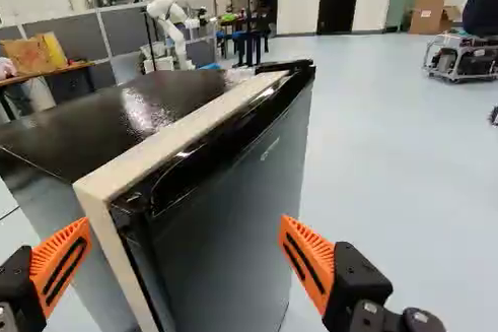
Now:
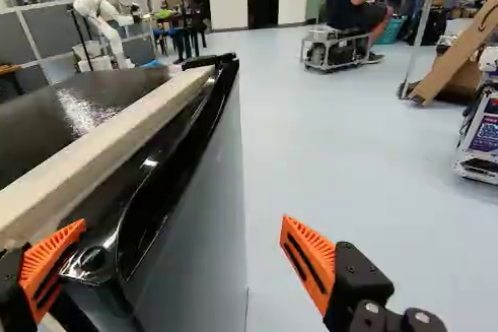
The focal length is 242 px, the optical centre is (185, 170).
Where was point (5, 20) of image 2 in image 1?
[86, 20]
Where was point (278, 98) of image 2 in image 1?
[343, 111]
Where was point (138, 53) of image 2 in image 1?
[199, 55]
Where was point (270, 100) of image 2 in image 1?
[333, 111]
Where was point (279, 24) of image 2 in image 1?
[352, 31]
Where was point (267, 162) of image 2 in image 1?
[323, 177]
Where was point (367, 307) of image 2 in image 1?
on the gripper
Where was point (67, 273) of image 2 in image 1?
moved
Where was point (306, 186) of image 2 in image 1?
[366, 208]
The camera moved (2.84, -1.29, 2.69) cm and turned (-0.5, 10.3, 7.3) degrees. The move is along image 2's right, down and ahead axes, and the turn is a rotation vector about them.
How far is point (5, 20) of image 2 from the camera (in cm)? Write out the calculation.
Match in image 1: (86, 20)
Lens distortion: small
Without the rotation = (86, 20) rotated by (0.5, -10.3, -7.3) degrees = (8, 19)
Shift in x = 8 − 5 = 3 px, too small to triangulate
Depth by eye ≈ 232.7 cm
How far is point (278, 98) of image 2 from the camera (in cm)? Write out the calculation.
Match in image 1: (343, 111)
Lens distortion: small
Without the rotation = (343, 111) rotated by (0.5, -10.3, -7.3) degrees = (280, 99)
Shift in x = 280 − 278 = 2 px, too small to triangulate
Depth by eye ≈ 242.5 cm
